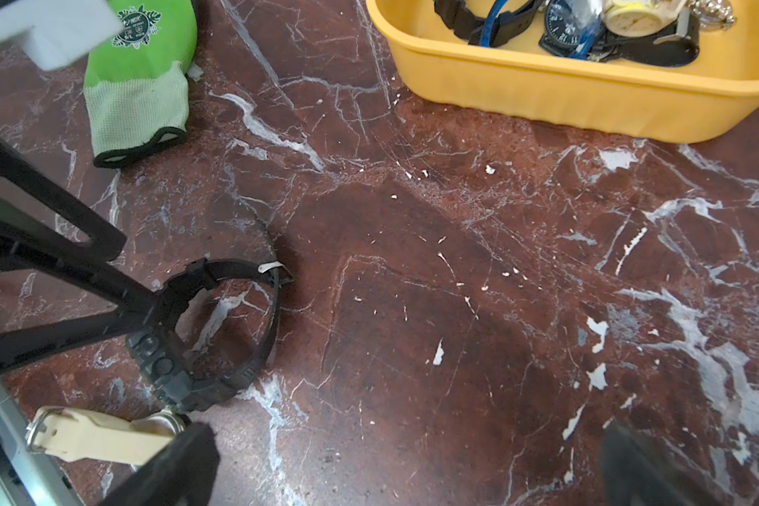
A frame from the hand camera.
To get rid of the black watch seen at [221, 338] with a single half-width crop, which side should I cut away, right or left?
left
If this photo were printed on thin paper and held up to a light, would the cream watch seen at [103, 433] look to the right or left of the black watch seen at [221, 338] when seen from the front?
left
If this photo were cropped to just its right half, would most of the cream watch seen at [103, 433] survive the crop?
no
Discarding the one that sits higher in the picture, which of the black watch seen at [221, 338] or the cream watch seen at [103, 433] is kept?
the cream watch
